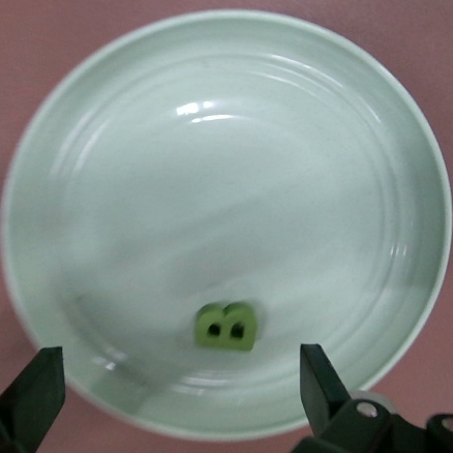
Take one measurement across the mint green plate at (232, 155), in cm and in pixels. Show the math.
Physical size: about 19.5 cm
Edge pixels: (30, 334), (420, 112)
Size in pixels = sqrt((420 - 30)^2 + (334 - 112)^2) = 449 px
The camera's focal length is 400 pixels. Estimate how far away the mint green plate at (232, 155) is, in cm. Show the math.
Depth = focal length * physical size / size in pixels = 400 * 19.5 / 449 = 17.4 cm
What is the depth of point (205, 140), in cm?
18.7
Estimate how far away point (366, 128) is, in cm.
18.3
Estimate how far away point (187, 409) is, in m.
0.207
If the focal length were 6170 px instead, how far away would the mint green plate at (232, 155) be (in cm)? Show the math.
Depth = focal length * physical size / size in pixels = 6170 * 19.5 / 449 = 268.0 cm
